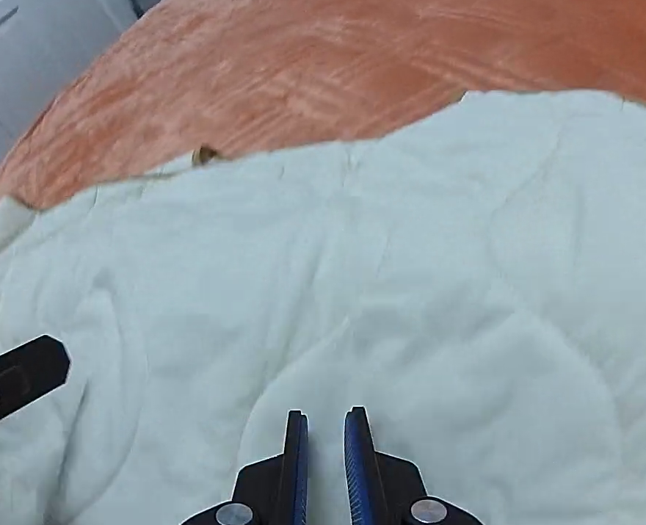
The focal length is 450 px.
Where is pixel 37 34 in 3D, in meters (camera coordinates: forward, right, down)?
(1.167, -0.939, -0.799)

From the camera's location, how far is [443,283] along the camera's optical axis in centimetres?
14.5

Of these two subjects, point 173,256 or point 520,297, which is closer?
point 520,297

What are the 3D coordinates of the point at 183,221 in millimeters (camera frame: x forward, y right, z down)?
(211, -67, -21)

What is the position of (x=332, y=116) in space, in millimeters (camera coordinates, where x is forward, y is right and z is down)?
(314, 7, -105)

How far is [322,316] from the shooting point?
153 mm

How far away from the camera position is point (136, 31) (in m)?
0.772

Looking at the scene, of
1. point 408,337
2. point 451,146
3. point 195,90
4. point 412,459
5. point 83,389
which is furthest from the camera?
point 195,90

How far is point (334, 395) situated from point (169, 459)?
0.060 metres

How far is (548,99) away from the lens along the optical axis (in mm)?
194

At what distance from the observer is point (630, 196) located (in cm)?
14.4

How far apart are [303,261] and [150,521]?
10.7 centimetres

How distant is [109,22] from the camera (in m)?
1.473

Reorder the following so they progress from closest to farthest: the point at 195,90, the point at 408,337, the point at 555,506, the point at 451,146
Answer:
the point at 555,506
the point at 408,337
the point at 451,146
the point at 195,90

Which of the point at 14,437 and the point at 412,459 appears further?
the point at 14,437

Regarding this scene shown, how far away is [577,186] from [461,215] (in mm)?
50

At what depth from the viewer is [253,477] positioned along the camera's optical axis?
3.41 inches

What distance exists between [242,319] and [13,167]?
0.570m

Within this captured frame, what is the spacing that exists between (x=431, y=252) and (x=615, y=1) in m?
0.412

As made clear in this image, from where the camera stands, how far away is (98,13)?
1.419m

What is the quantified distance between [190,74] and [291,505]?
0.498 m

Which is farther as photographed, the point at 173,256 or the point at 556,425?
the point at 173,256

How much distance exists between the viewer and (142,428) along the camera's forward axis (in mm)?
145
